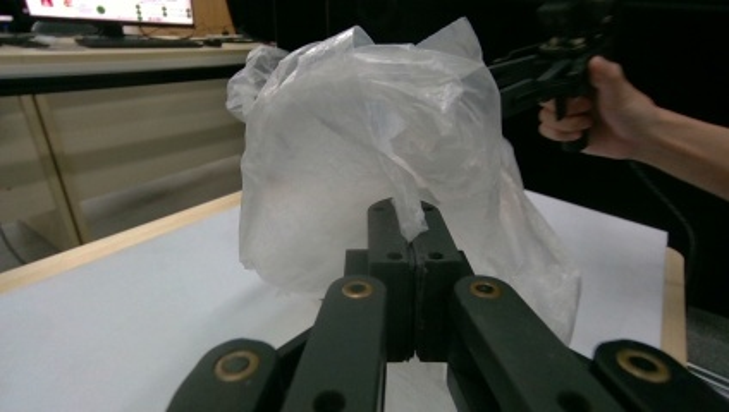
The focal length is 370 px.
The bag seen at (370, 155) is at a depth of 11.1 centimetres.
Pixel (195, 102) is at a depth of 161.1 centimetres.
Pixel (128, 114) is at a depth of 140.4 centimetres.
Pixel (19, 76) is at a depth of 81.3 centimetres.
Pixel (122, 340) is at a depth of 31.4 centimetres.
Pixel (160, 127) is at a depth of 152.9 centimetres.
